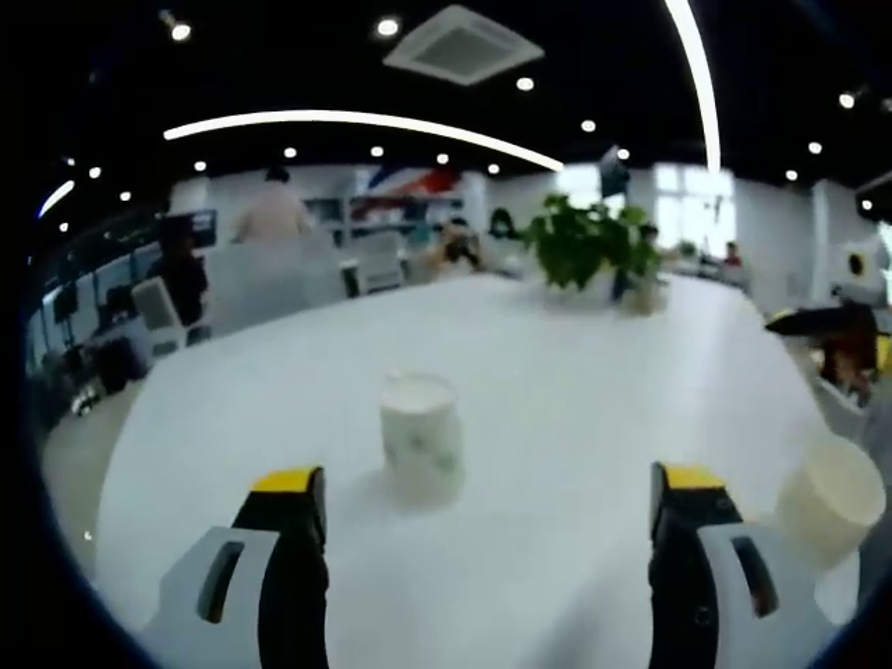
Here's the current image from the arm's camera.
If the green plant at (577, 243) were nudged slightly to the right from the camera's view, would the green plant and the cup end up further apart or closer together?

further apart

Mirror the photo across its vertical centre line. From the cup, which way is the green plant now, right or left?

left

